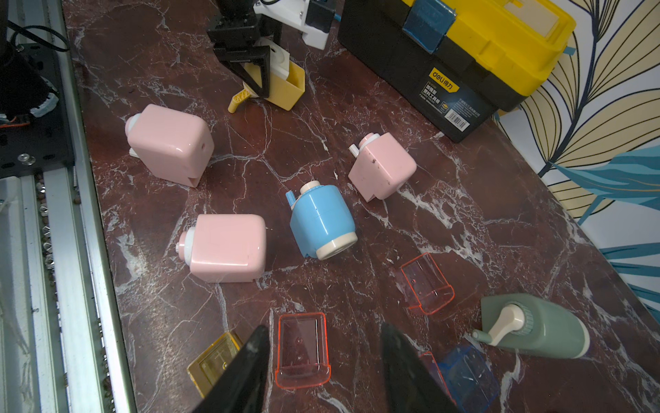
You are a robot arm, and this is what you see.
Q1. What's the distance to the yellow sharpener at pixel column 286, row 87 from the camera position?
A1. ~0.355 m

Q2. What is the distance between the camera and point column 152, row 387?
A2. ~0.225 m

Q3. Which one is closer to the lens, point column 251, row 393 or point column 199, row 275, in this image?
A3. point column 251, row 393

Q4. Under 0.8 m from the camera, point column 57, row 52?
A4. yes

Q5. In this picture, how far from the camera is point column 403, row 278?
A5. ~0.324 m

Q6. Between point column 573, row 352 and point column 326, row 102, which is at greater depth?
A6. point column 326, row 102

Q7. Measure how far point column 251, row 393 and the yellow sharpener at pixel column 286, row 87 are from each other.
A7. ~0.360 m

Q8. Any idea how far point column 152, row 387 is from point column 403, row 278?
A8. ~0.303 m

